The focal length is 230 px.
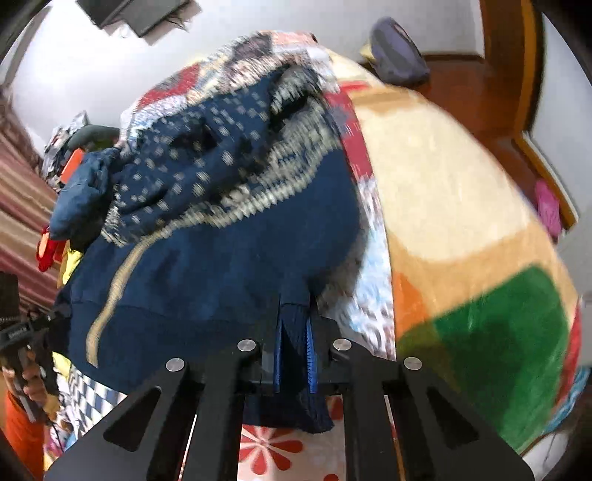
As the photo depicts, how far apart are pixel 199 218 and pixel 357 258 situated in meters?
0.144

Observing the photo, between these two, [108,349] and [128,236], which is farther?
[128,236]

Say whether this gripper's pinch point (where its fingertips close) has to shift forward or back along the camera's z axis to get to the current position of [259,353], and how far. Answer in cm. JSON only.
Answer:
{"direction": "back", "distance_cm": 5.6}

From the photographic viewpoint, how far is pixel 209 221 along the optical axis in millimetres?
201

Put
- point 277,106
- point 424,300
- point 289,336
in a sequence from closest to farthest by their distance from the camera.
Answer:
1. point 289,336
2. point 424,300
3. point 277,106

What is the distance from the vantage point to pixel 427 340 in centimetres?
9.8

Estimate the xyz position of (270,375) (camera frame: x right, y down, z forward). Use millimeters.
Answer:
(-6, 41, 64)

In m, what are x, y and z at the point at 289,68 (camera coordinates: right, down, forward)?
(0.002, -0.304, 0.307)

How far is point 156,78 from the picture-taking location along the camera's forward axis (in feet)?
3.458

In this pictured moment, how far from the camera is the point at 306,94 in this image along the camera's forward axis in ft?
0.820

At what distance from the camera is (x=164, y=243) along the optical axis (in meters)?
0.186

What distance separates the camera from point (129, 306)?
0.461 ft

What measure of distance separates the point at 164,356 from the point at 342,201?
157mm

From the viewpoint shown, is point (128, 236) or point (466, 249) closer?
point (466, 249)

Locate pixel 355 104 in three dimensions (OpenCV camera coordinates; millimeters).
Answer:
(82, -174, 237)

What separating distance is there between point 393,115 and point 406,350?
0.231 m

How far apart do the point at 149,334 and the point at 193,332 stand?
3.4cm

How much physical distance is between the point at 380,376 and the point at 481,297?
0.285ft

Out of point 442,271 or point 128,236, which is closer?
point 442,271

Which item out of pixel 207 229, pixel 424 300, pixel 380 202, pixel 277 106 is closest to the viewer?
pixel 424 300

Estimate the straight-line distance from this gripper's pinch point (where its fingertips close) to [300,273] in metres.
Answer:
0.021

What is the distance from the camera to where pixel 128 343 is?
11.6cm

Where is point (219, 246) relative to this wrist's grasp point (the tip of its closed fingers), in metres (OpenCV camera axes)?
(-0.055, -0.035, 0.043)

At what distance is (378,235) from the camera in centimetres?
14.9

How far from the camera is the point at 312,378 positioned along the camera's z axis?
64 mm

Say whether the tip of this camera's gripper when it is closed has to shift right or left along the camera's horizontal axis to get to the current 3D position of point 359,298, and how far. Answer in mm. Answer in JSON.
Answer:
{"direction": "right", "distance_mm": 41}

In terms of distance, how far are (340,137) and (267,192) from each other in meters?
0.097
